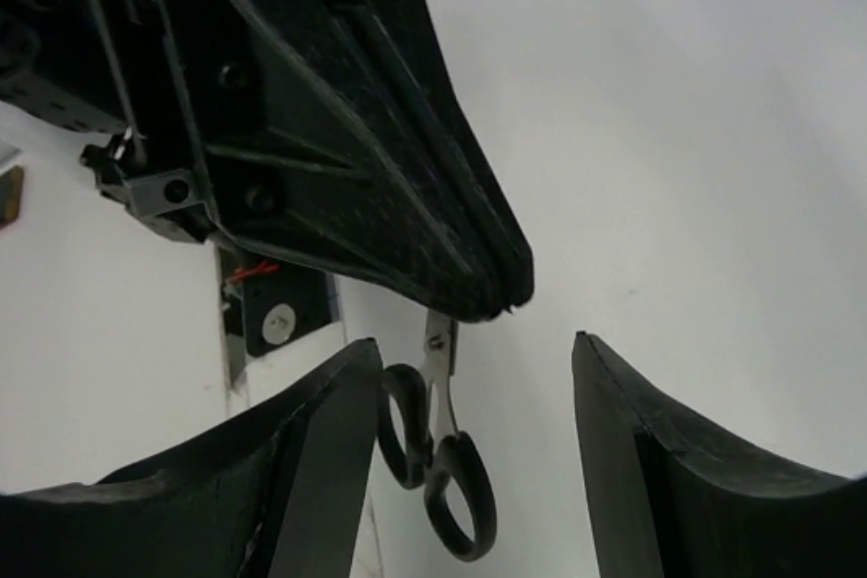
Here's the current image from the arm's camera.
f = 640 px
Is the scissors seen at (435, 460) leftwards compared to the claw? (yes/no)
yes
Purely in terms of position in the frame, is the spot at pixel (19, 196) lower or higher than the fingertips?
higher
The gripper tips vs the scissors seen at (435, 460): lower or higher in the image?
higher
